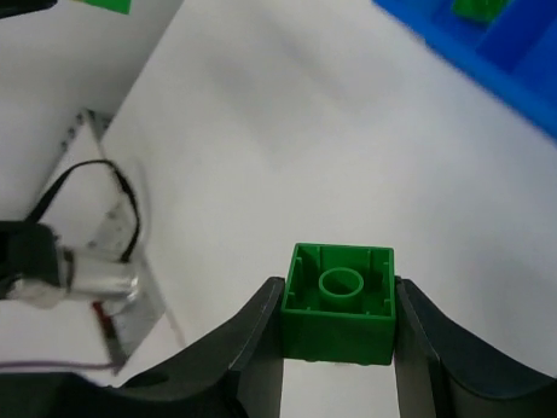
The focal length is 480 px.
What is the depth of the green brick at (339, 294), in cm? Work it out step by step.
Actual span ~ 3.6 cm
Opposite edges: (336, 361), (342, 245)
Apparent span = sqrt((342 - 336)**2 + (361 - 245)**2) = 116 px
Distance from the camera = focal length * actual span / apparent span = 480 * 3.6 / 116 = 14.9 cm
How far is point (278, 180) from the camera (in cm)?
49.1
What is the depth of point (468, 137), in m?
0.37
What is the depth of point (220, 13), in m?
0.60
